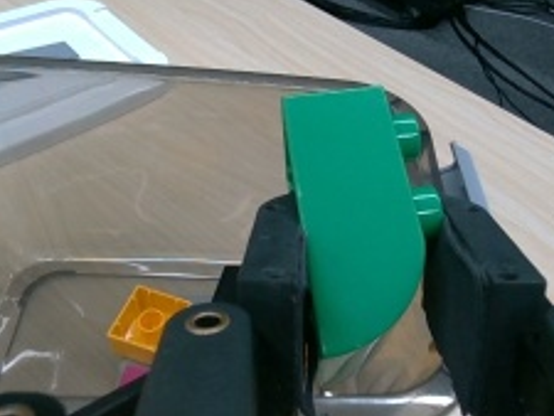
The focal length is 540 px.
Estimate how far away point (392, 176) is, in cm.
9.2
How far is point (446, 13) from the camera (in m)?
1.879
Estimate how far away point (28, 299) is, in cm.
30.2
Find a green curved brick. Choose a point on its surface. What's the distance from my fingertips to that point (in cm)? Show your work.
Where the fingertips would meet: at (363, 232), depth ≈ 11.2 cm
Green curved brick: at (345, 166), depth ≈ 9.3 cm
Ahead = object depth - fingertip depth = 9.3 - 11.2 = -1.9 cm
Right of the fingertips ≈ -0.5 cm
Down from the fingertips ≈ -1.3 cm
Straight-line distance = sqrt(ahead^2 + right^2 + down^2) = sqrt((-1.9)^2 + (-0.5)^2 + (-1.3)^2) = 2.4 cm
